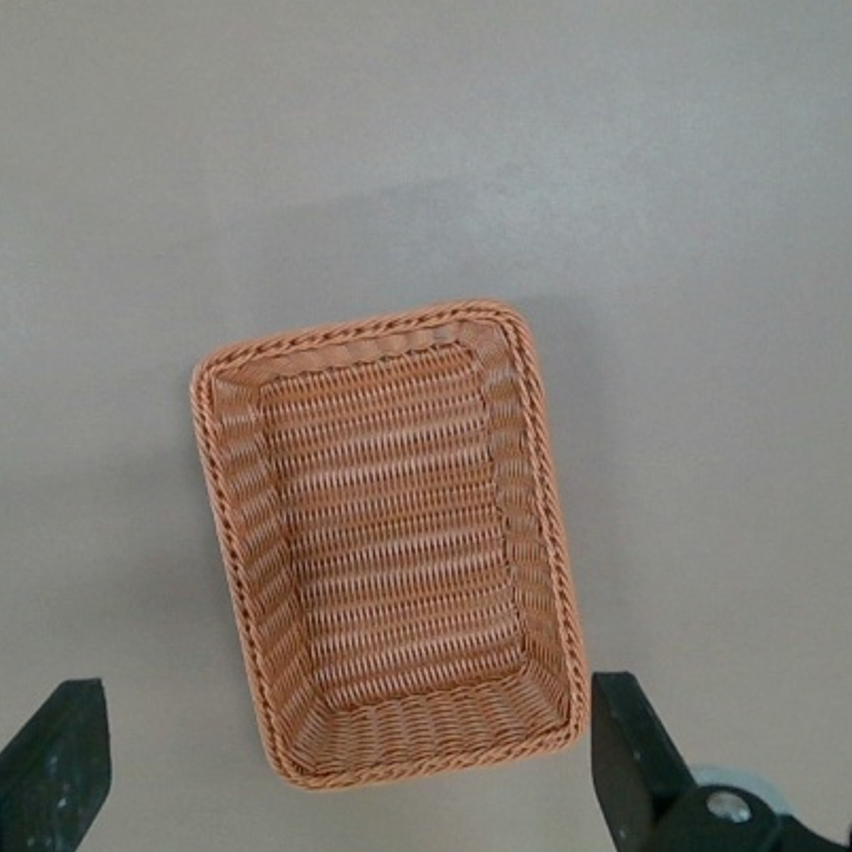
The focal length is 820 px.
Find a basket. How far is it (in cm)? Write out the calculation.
Location: (374, 450)
Endpoints: (353, 323), (435, 771)
Size in pixels = √((435 − 353)² + (771 − 323)²) = 455 px
True size ≈ 33.1 cm
Depth = focal length × true size / size in pixels = 820 × 33.1 / 455 = 59.7 cm
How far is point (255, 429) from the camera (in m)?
0.622
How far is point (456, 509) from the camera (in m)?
0.633
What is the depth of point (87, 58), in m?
0.607
